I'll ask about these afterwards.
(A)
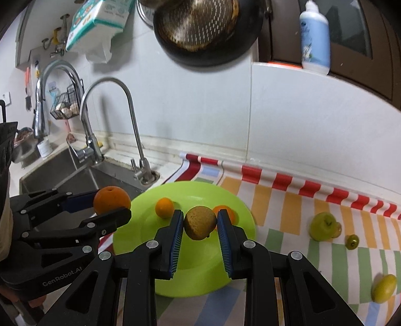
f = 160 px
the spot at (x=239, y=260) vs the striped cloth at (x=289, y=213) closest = the spot at (x=239, y=260)
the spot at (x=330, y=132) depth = 23 centimetres
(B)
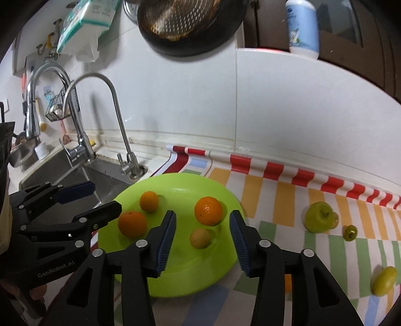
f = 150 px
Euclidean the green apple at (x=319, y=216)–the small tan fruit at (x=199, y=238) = 17 centimetres
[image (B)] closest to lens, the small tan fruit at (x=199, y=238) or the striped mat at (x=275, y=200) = the small tan fruit
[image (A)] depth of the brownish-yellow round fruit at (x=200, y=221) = 11 centimetres
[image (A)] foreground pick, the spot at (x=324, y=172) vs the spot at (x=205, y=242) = the spot at (x=205, y=242)
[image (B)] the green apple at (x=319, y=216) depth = 17 centimetres
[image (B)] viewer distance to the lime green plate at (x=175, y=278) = 14 centimetres
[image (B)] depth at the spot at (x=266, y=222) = 22 centimetres
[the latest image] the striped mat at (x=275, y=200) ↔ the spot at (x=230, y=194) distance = 9 centimetres
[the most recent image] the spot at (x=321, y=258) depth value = 15 centimetres
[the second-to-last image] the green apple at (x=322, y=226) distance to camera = 18 centimetres
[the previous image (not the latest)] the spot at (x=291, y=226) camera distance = 23 centimetres
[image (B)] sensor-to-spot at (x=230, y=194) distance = 24 centimetres
